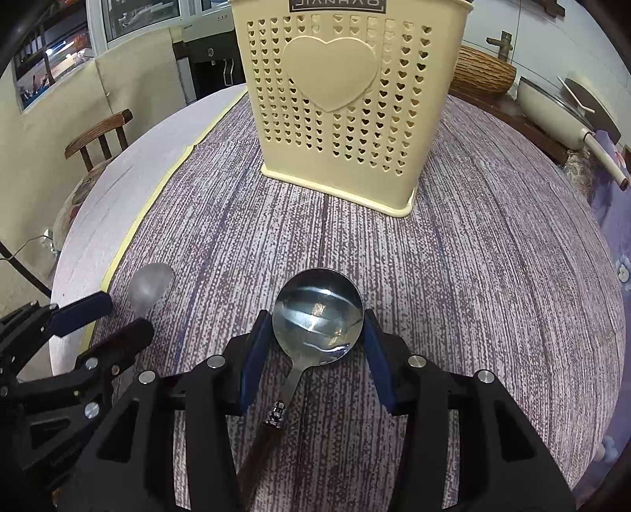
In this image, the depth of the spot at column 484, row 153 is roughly 25 centimetres.
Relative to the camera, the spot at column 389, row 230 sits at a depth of 17 centimetres.
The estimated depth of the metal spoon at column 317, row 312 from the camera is 11 centimetres.
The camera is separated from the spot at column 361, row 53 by 9 centimetres.
